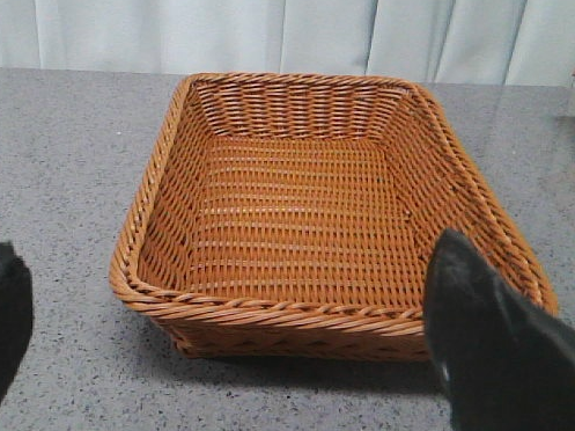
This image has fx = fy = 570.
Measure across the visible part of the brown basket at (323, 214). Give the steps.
Actual span ≈ 24.5 cm
Opposite edges: (127, 213), (511, 220)
Span in pixels = sqrt((511 - 127)^2 + (220 - 213)^2) = 384 px
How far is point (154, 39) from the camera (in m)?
0.740
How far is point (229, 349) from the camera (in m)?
0.331
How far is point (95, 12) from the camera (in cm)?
71.4
